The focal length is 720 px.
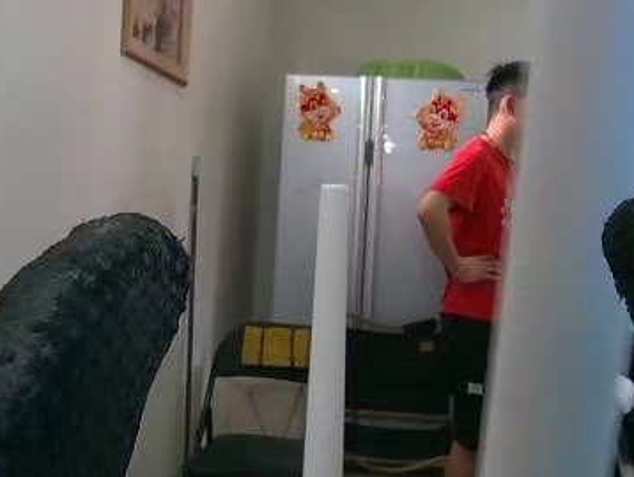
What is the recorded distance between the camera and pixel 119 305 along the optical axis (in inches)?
3.05

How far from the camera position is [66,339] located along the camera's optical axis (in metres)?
0.069

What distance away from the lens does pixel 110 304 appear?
0.249ft

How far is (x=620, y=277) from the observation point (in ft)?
0.299

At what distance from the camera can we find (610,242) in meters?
0.093

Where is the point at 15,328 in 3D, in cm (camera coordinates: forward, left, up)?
(6.9, 2.8, -0.8)

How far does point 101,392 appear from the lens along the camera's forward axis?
7.4cm

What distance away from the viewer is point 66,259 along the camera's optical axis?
0.080m

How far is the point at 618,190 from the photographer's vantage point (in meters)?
0.104

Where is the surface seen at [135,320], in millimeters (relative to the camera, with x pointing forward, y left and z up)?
(82, 20, -9)
